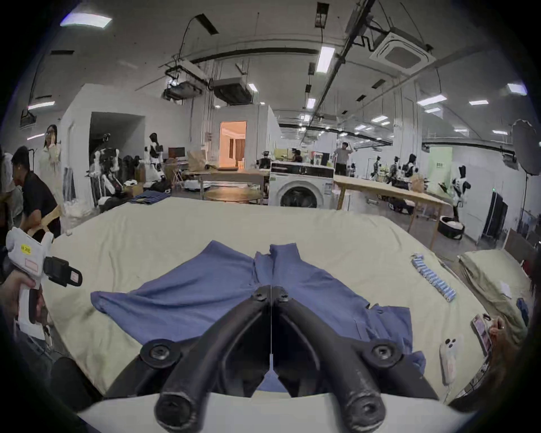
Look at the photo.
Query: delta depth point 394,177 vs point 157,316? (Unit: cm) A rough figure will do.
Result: 374 cm
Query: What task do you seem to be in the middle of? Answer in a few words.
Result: Folding or laying out a garment
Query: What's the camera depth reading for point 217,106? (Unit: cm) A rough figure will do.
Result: 531 cm
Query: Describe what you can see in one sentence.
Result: A blue long-sleeved garment lies spread on a pale cloth-covered table behind black robot arms, in a large workshop with a white front-loading washing machine, long tables and several people in the background.
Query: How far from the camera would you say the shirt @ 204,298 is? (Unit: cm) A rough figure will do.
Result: 30 cm
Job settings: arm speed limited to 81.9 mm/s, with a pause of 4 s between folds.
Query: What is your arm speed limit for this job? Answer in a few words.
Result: 81.9 mm/s
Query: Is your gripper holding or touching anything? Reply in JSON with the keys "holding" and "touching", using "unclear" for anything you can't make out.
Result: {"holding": "unclear", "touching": "unclear"}
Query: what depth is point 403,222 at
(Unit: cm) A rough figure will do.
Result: 259 cm
